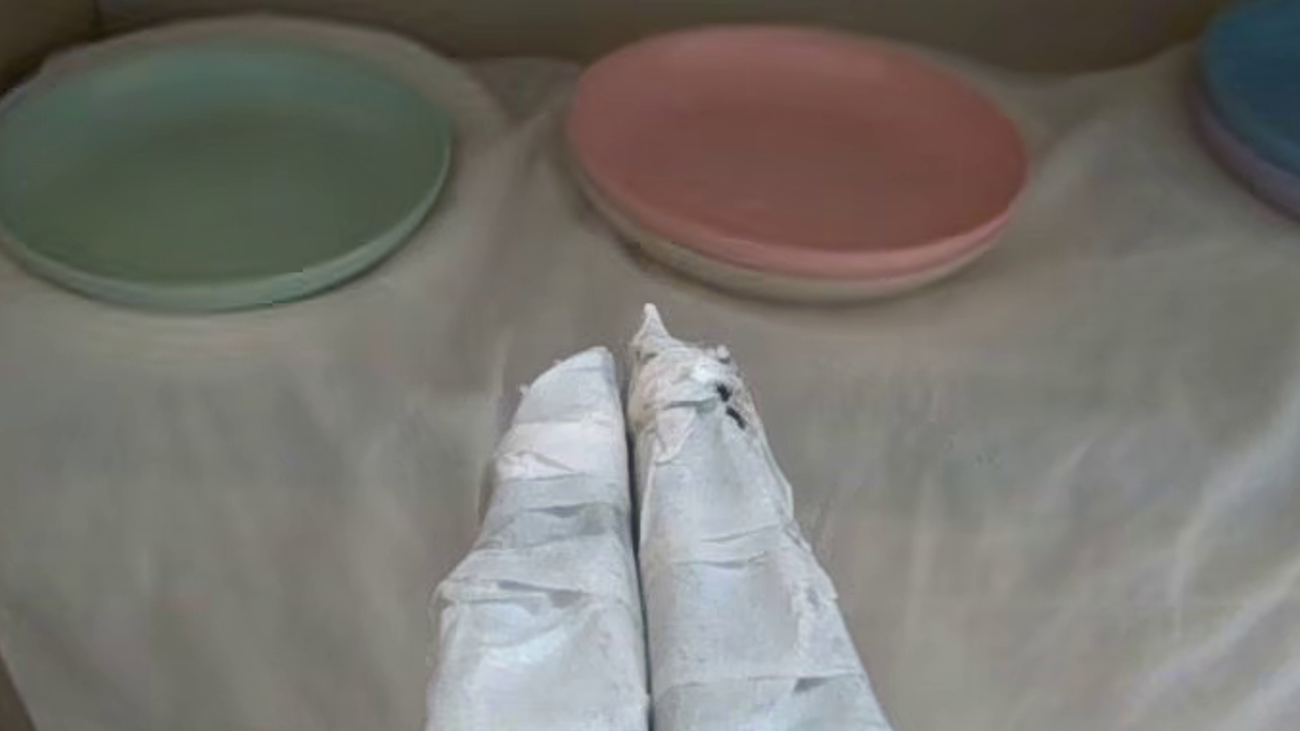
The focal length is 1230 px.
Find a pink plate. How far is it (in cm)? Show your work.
Position in the image: (787, 146)
Endpoints: (567, 126), (1025, 177)
Span in pixels = √((1025 - 567)² + (177 - 126)²) = 461 px
Real span ≈ 18.6 cm
Distance from the camera = focal length × real span / span in pixels = 1230 × 18.6 / 461 = 49.6 cm
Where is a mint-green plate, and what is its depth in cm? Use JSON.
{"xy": [206, 175], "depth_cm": 53.3}
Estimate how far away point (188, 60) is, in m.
0.588
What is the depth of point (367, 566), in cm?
50.4
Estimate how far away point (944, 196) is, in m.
0.497
